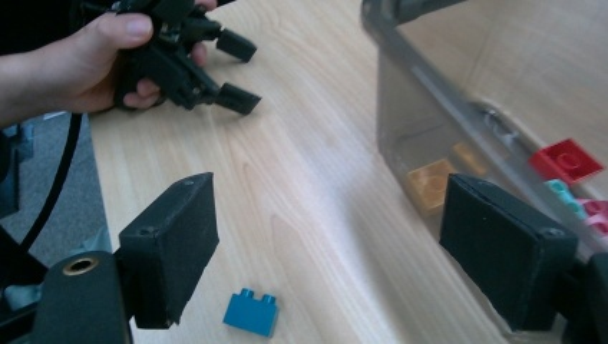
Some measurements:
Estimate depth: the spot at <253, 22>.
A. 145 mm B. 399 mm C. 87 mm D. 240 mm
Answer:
B. 399 mm
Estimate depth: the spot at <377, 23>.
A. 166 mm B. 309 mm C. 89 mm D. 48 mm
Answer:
A. 166 mm
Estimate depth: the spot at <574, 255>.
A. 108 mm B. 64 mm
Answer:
B. 64 mm
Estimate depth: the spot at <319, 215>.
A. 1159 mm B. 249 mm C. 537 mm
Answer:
B. 249 mm
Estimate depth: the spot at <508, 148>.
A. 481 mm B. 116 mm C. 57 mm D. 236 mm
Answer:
B. 116 mm
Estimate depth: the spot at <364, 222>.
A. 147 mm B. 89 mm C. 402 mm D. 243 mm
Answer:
D. 243 mm
